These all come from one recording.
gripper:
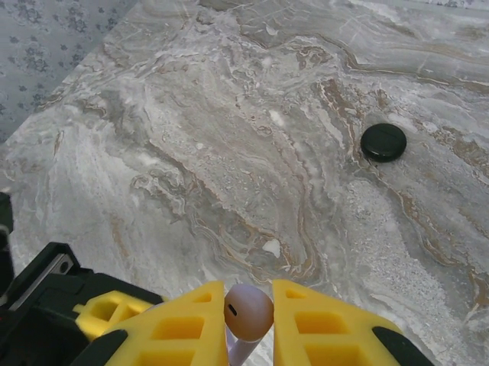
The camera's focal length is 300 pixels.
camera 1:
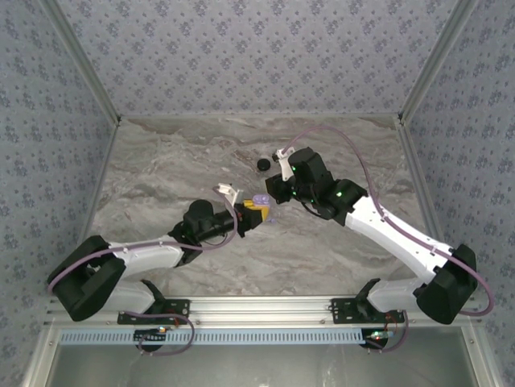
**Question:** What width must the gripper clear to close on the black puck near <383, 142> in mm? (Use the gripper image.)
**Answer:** 49 millimetres

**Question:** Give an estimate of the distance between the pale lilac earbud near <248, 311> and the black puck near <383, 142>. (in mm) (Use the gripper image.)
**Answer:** 310 millimetres

